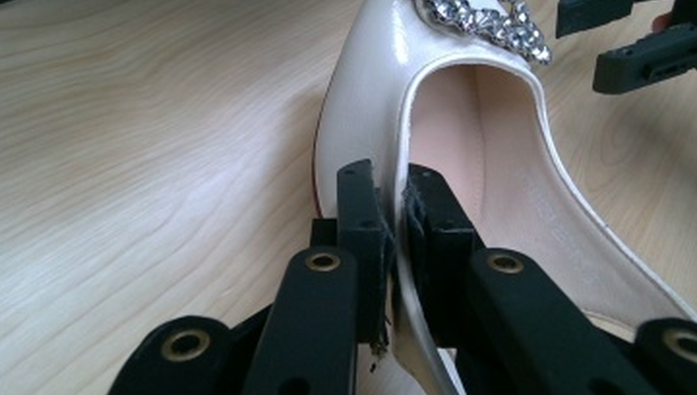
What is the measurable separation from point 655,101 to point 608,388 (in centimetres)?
34.5

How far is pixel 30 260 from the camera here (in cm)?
12.7

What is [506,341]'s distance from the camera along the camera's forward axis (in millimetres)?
61

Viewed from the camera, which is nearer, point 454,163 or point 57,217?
point 57,217

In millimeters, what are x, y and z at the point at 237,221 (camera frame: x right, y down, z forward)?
(-42, 9, 157)

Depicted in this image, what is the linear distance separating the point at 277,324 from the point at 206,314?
0.304 ft

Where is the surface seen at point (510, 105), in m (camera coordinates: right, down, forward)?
(0.062, -0.035, 0.162)

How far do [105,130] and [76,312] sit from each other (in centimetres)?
6.3

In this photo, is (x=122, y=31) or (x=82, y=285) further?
(x=122, y=31)

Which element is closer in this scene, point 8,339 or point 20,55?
point 8,339

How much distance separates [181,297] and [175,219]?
27 mm

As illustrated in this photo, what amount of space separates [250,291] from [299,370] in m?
0.103

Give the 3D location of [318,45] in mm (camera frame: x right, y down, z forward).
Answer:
(-14, -73, 201)

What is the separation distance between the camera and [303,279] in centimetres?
7.0

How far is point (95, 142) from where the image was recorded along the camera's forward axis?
0.146 meters

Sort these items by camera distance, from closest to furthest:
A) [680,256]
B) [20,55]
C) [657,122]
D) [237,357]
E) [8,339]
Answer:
[237,357] < [8,339] < [20,55] < [680,256] < [657,122]

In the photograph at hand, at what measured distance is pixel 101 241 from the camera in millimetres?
137

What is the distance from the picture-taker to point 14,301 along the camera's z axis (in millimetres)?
122

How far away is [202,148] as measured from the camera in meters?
0.161

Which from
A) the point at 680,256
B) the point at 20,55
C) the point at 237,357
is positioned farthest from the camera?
the point at 680,256

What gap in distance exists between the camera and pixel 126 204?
14.3 cm

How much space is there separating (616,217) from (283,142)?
0.204 meters

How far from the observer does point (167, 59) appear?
0.167m
